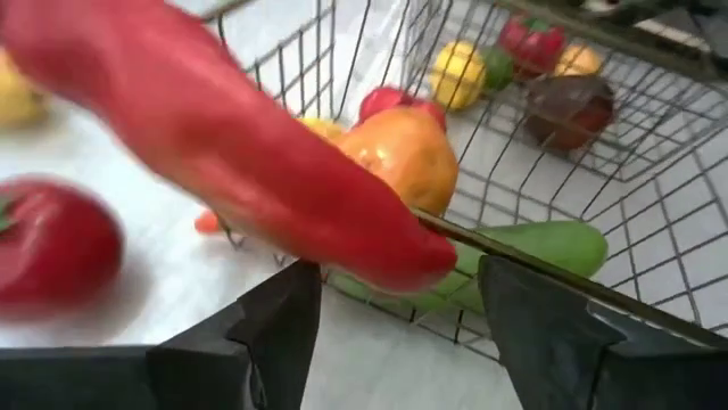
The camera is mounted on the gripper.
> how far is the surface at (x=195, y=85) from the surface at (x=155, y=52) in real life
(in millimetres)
Approximately 11 millimetres.
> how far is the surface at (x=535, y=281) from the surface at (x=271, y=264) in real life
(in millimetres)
Approximately 182 millimetres.
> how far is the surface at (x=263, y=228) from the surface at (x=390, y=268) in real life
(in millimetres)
Approximately 35 millimetres.
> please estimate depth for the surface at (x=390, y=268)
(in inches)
Approximately 4 inches.
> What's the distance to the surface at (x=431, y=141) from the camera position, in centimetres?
Approximately 19 centimetres.
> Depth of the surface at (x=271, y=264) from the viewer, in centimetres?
Approximately 23 centimetres.
